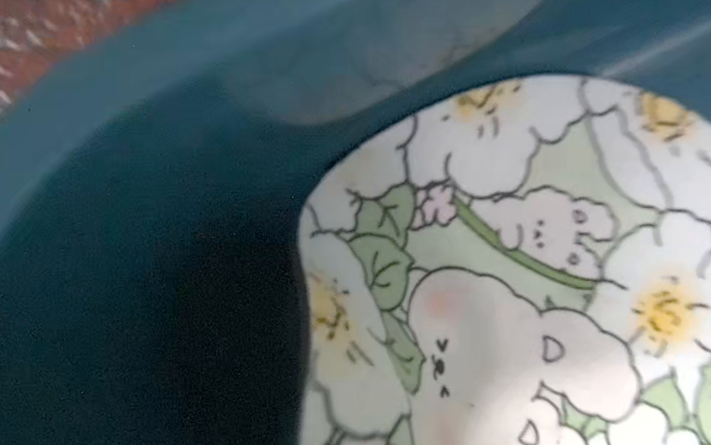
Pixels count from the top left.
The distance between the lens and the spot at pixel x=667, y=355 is 5 in.
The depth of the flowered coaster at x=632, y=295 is 5 in.
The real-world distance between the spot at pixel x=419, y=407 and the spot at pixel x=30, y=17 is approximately 5 in.
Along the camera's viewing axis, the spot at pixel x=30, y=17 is 5 in out.
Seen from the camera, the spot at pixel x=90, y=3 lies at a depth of 5 in.
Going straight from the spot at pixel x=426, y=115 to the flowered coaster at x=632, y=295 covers 3 in.
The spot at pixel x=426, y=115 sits 5 in from the camera.
